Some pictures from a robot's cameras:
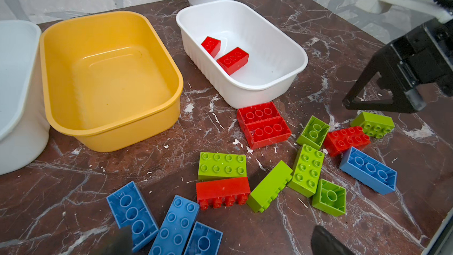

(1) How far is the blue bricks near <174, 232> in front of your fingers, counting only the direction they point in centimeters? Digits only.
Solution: 7.0
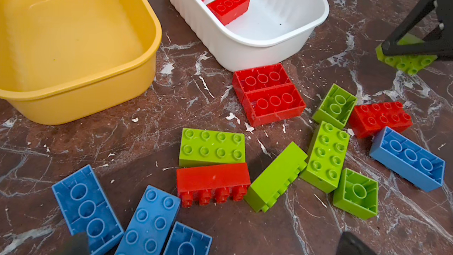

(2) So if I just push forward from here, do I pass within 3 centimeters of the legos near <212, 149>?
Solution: no
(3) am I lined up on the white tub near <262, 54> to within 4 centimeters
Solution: no
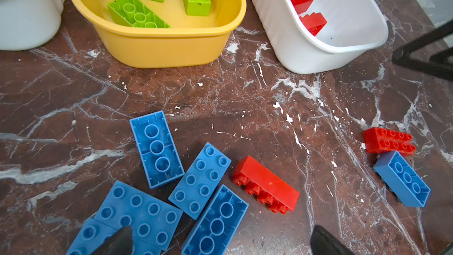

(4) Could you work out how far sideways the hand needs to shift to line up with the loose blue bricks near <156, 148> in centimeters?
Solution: left: 6.0
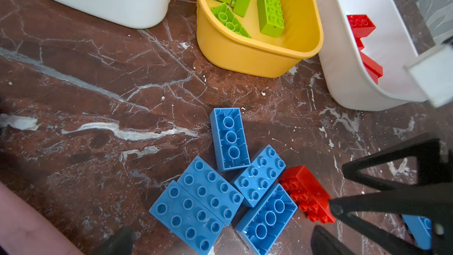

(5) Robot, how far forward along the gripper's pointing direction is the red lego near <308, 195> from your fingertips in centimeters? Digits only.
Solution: 8.9
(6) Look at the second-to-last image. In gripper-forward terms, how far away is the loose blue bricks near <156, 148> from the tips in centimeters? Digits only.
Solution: 8.9
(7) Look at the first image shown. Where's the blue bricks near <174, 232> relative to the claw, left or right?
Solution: left
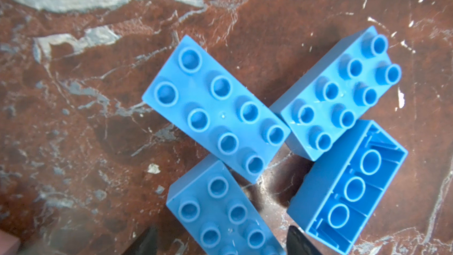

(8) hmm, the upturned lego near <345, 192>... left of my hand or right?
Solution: right
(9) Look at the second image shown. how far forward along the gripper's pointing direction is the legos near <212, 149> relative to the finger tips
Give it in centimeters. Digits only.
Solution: 13.9
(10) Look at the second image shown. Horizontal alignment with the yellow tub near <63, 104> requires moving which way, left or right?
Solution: left
